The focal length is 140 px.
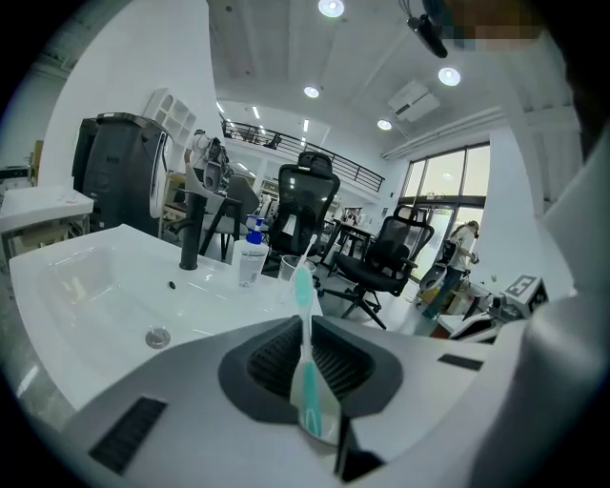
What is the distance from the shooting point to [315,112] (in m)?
4.138

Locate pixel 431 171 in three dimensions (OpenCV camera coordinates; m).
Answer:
(4.081, -2.373, 3.463)

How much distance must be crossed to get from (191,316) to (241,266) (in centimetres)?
13.3

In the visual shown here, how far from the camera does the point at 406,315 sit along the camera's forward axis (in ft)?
5.446

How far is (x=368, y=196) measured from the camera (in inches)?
209.67

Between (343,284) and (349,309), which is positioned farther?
(343,284)

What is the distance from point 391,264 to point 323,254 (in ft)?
2.087

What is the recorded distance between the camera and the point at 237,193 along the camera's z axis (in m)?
1.117

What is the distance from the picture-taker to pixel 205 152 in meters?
1.590

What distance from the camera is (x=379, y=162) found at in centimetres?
486.7

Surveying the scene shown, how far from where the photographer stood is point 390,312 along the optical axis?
63.93 inches

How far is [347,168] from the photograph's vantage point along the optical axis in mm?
5072

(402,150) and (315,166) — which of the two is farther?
(402,150)

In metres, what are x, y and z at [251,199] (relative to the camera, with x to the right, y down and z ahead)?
(-0.440, -0.362, 1.099)

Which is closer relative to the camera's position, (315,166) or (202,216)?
(202,216)

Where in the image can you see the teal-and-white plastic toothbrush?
(303, 306)

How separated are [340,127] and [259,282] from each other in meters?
6.126

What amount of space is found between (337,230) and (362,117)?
17.861ft
